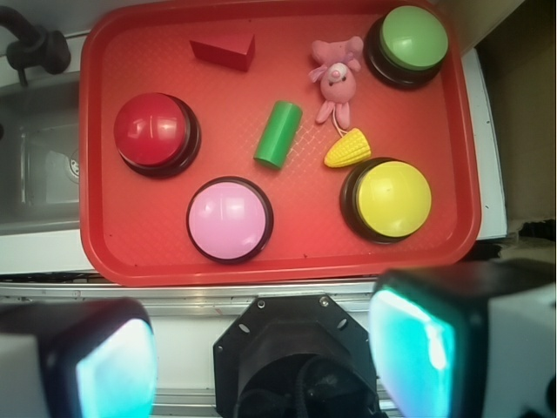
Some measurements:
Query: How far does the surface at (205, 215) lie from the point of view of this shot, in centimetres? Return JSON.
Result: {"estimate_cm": 26.3}
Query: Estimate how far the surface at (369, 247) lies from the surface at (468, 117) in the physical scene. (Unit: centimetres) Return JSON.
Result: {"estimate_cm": 17.6}
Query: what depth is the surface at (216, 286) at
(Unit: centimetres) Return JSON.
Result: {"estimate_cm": 29.0}
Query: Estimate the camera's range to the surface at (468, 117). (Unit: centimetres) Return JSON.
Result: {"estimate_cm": 29.1}
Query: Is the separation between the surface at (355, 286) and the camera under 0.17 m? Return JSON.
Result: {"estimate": false}
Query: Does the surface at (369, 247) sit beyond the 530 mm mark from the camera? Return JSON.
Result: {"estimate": false}
